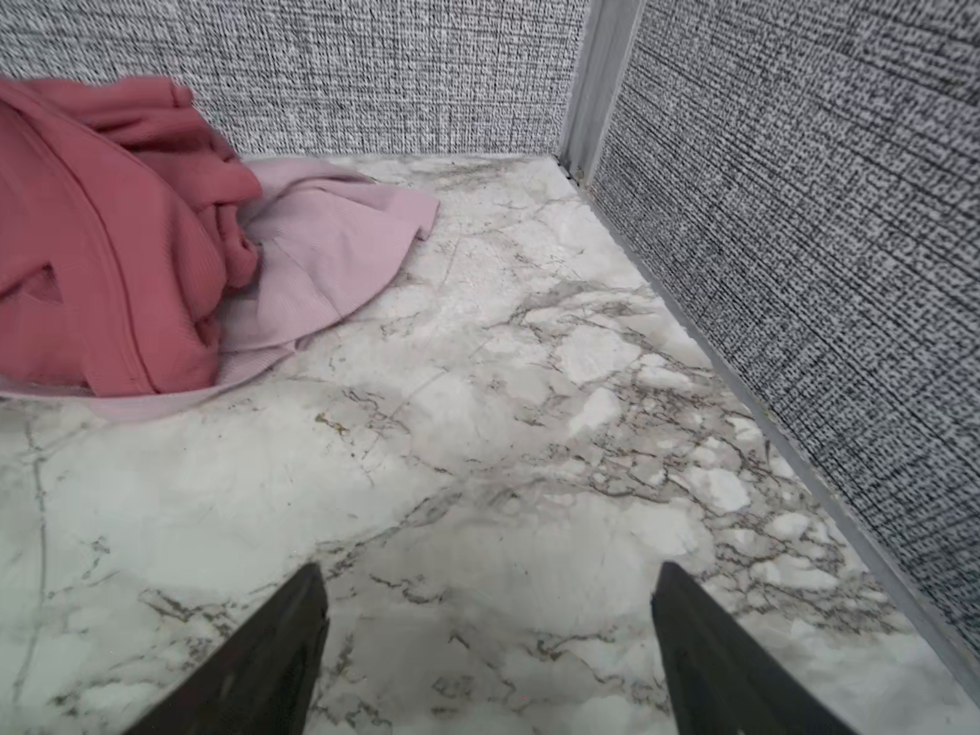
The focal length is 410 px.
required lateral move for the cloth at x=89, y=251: left
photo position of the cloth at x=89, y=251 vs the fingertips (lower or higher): higher
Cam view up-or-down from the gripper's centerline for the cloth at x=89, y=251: up
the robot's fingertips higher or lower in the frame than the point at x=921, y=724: higher
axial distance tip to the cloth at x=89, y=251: 0.101 metres
